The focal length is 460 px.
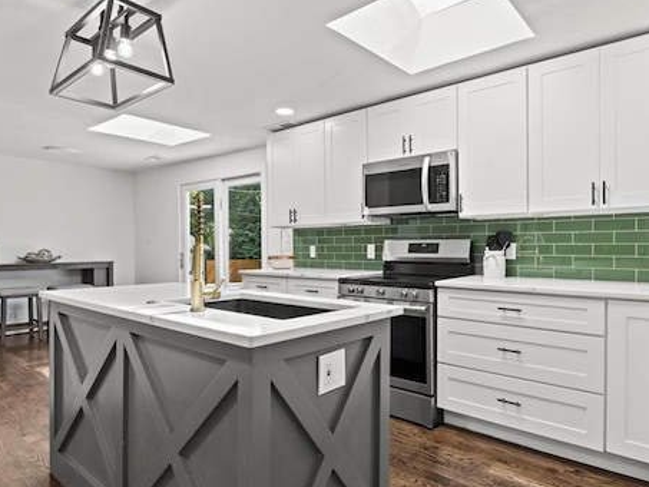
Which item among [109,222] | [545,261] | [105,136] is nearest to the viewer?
[545,261]

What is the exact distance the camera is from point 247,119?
4.22 meters

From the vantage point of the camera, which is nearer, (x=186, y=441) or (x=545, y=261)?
(x=186, y=441)

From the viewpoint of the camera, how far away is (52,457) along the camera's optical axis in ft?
8.18

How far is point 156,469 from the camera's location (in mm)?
1675

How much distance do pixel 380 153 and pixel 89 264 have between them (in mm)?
4662

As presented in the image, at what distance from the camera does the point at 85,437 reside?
2217mm

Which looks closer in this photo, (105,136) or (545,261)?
(545,261)

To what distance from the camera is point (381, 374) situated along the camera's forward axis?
1.74 m

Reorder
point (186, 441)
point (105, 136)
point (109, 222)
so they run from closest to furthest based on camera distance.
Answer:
point (186, 441) < point (105, 136) < point (109, 222)

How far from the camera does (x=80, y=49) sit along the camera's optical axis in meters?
2.84

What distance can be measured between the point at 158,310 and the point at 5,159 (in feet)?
18.8

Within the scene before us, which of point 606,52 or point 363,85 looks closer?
point 606,52

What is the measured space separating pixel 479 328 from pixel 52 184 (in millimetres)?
6188

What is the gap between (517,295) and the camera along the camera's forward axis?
2563 millimetres

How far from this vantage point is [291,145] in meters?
4.38

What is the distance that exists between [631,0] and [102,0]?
93.4 inches

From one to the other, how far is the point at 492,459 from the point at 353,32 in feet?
8.19

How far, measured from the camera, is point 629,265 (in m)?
2.67

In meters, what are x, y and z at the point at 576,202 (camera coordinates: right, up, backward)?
(1.49, 0.24, -2.60)

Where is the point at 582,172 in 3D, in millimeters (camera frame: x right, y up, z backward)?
(1512, 415, -2574)

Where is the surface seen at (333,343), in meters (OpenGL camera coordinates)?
(0.03, -0.34, -1.56)

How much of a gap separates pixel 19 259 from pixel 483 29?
248 inches
